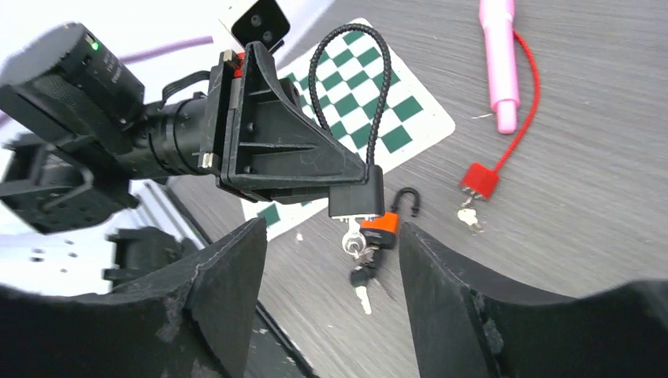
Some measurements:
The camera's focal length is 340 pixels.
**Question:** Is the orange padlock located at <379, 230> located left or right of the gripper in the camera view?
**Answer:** Right

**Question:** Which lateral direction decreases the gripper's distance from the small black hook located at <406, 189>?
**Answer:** Right

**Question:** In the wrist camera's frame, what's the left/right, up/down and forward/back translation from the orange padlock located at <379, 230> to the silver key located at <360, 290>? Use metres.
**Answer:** Left: 0.022 m, then down: 0.072 m, then back: 0.000 m

